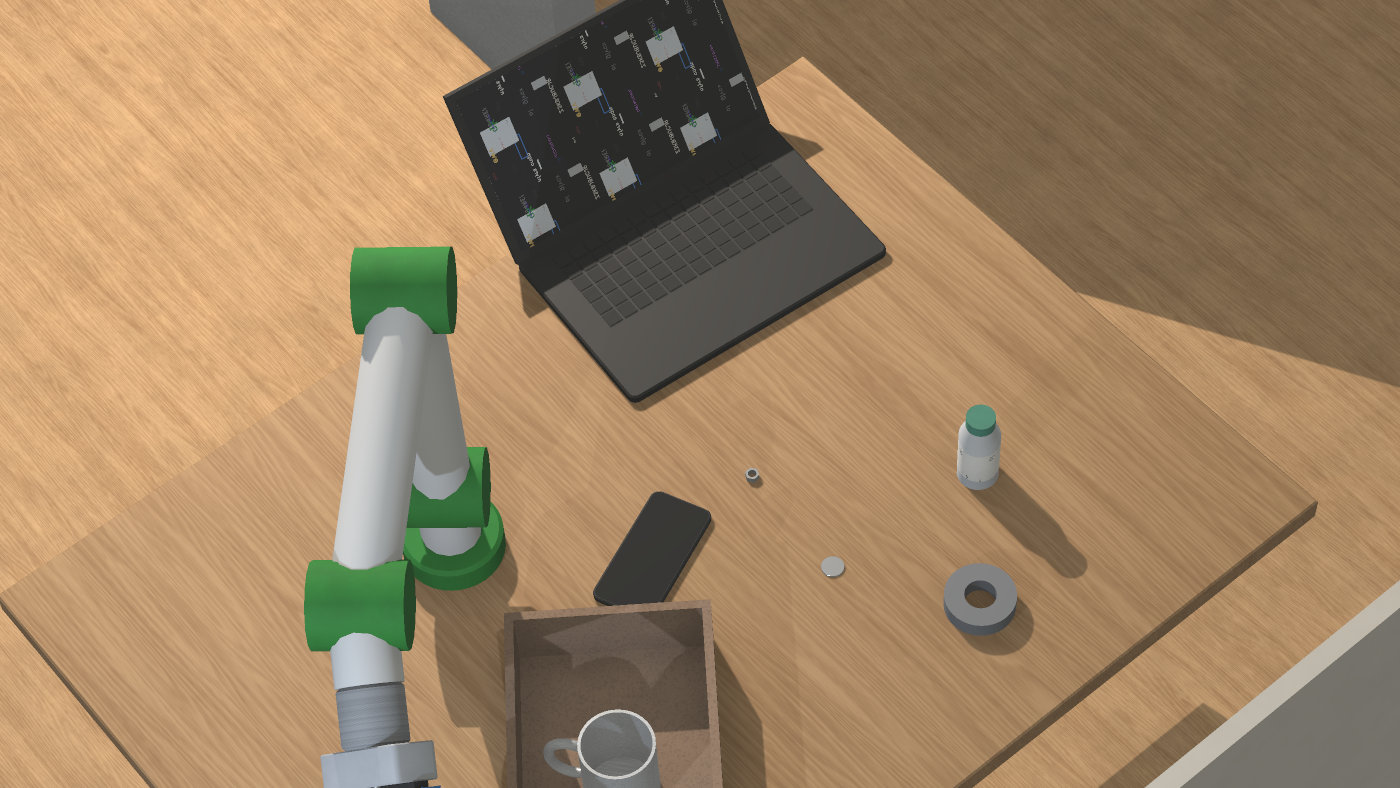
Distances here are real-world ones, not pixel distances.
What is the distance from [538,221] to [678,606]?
0.527m

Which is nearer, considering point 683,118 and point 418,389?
point 418,389

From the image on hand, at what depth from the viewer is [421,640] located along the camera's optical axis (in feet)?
10.119

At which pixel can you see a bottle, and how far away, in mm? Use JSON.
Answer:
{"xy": [979, 448], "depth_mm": 3100}

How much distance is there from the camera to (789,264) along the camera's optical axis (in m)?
3.316

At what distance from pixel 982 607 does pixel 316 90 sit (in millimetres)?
1769

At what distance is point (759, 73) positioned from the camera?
4485 millimetres

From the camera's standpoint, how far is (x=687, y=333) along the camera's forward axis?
3270 millimetres

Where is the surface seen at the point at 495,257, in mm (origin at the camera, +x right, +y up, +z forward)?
(-283, 189, 4314)

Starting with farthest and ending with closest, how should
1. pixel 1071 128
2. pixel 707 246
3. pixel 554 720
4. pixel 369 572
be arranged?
1. pixel 1071 128
2. pixel 707 246
3. pixel 554 720
4. pixel 369 572

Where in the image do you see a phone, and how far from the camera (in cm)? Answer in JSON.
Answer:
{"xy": [653, 552], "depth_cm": 312.2}

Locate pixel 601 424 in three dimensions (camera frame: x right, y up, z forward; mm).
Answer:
(-102, -31, 3223)

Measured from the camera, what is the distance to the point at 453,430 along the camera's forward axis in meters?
2.940

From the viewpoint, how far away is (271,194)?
172.98 inches

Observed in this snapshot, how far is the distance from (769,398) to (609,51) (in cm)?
41.5

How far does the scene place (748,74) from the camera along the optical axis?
11.168 feet

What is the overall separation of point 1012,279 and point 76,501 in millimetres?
1429

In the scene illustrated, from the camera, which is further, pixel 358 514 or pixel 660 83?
pixel 660 83

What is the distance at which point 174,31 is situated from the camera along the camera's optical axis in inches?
180.16
